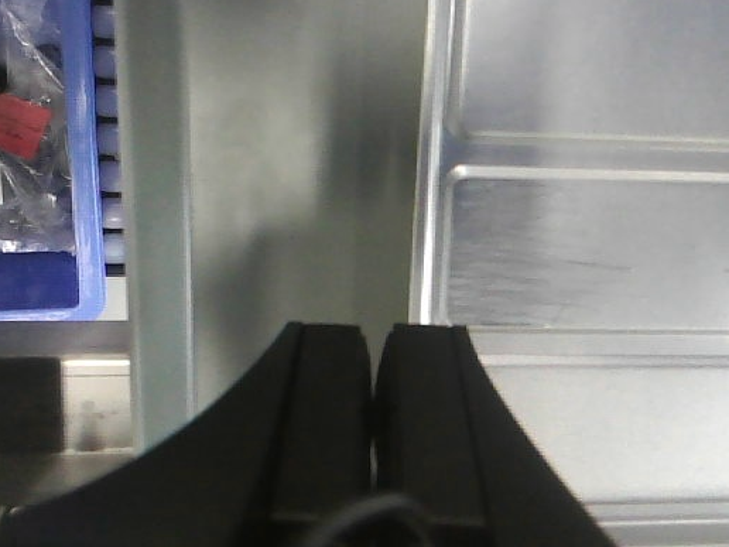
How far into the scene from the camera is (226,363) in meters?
0.168

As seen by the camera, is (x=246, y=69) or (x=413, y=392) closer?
(x=413, y=392)

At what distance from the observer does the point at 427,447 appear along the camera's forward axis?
0.083 meters

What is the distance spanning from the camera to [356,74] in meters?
0.154

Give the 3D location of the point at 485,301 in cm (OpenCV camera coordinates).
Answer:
(2.9, 0.7, 16.8)

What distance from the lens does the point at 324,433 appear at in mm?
85

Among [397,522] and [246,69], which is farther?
[246,69]

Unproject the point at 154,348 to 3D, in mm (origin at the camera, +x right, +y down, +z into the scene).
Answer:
(-49, 17, 164)

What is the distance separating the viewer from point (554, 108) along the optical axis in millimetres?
157

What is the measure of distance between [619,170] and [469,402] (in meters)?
0.092

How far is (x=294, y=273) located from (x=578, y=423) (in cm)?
8.1

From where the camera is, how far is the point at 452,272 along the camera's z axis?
0.166m

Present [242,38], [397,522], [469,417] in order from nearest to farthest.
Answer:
[397,522], [469,417], [242,38]

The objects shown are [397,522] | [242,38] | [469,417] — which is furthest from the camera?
[242,38]

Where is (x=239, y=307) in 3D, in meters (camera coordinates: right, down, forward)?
(-0.030, 0.008, 0.166)

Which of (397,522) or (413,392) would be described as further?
(413,392)

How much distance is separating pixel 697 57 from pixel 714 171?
0.027 m

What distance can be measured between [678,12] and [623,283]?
6.3 cm

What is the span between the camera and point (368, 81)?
155mm

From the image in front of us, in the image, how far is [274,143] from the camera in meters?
0.158

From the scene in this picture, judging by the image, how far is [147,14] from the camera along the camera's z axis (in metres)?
0.141

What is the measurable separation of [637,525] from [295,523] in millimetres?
154

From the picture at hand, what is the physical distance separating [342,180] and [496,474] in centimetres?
9.5
